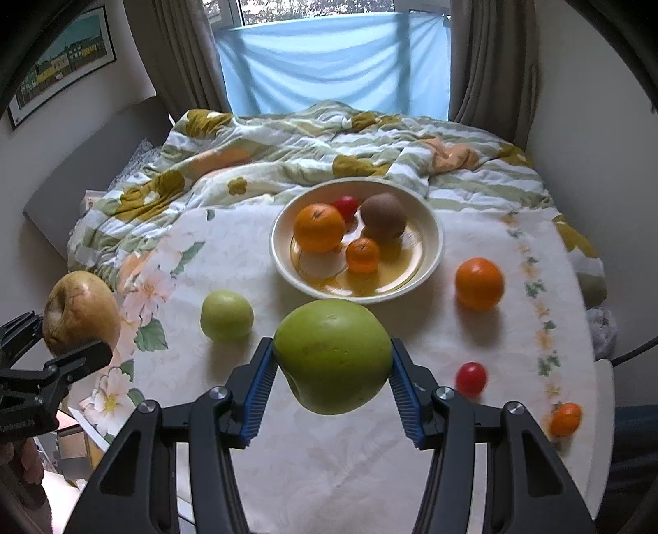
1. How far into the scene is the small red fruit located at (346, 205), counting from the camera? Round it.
0.31 m
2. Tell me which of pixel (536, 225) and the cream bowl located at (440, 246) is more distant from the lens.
pixel (536, 225)
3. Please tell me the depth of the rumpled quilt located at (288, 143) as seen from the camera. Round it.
0.83 m
